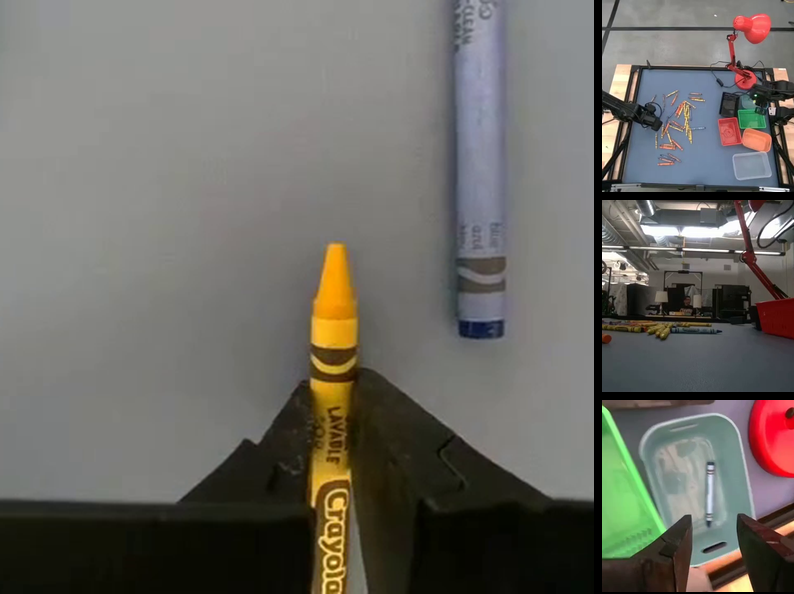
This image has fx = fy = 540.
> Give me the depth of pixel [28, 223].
0.099 m
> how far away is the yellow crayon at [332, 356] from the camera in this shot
0.099 m
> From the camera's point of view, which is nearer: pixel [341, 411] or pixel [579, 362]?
pixel [341, 411]
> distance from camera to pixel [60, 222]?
0.099 m
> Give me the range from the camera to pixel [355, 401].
0.091 m
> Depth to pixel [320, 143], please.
0.099 m
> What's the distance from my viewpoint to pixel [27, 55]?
0.094 m
